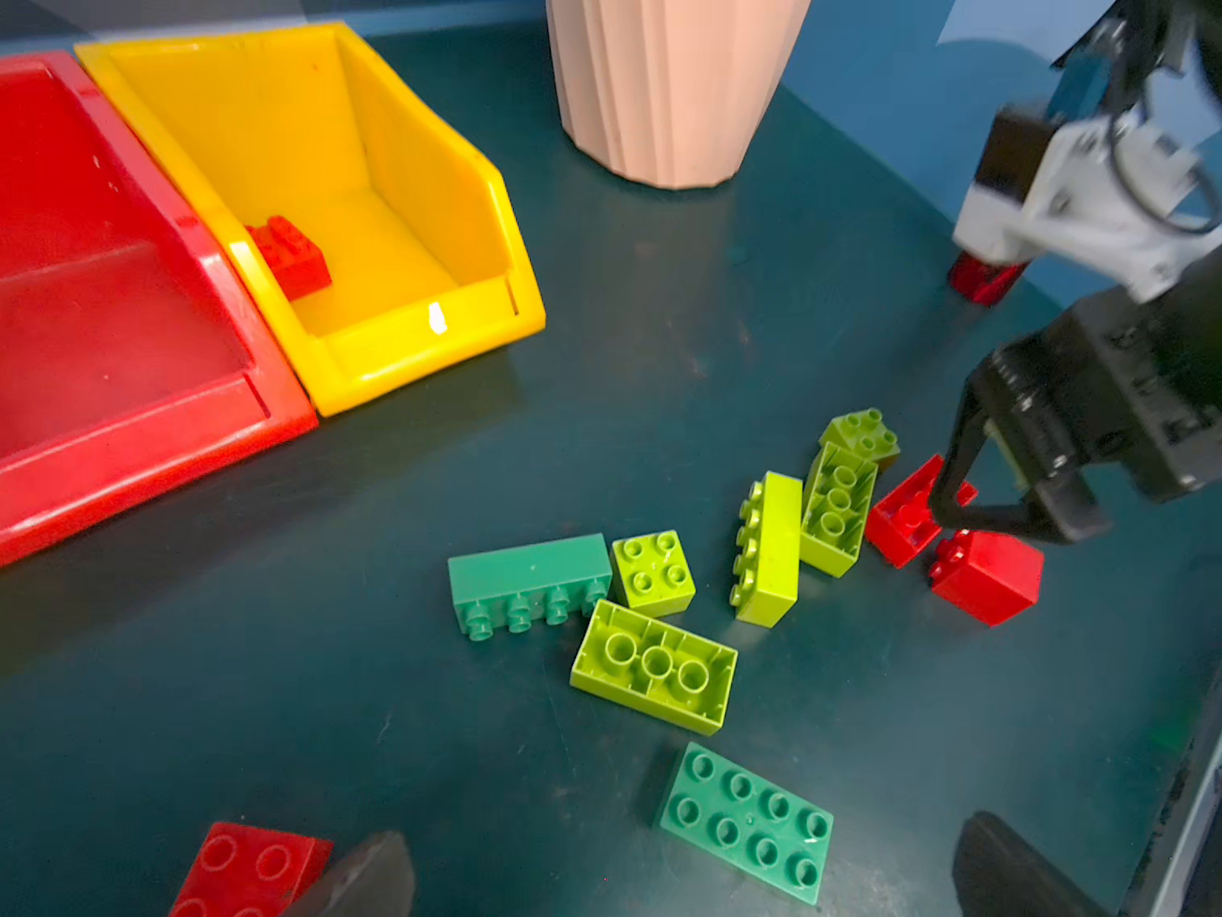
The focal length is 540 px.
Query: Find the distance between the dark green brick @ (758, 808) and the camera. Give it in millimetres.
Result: 204 mm
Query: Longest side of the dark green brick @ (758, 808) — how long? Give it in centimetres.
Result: 6 cm
